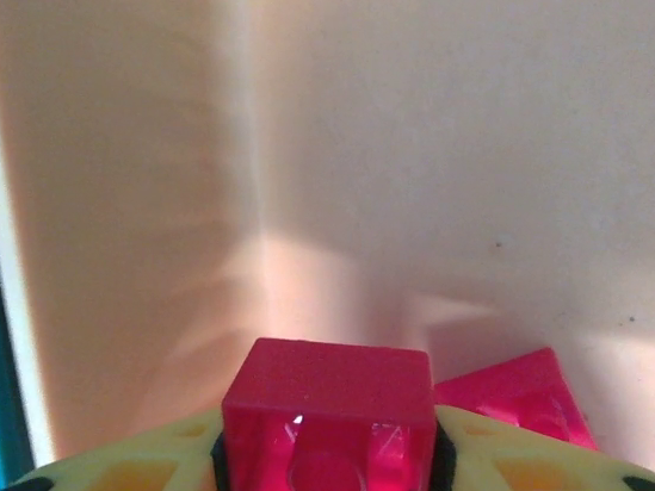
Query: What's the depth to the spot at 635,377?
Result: 11 centimetres
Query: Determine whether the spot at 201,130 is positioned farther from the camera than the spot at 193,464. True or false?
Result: true
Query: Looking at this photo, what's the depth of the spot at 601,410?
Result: 11 centimetres
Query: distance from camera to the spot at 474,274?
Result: 12 centimetres
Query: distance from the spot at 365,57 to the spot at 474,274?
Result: 6 centimetres
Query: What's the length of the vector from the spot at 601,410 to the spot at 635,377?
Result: 1 centimetre
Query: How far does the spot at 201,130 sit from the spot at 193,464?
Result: 8 centimetres
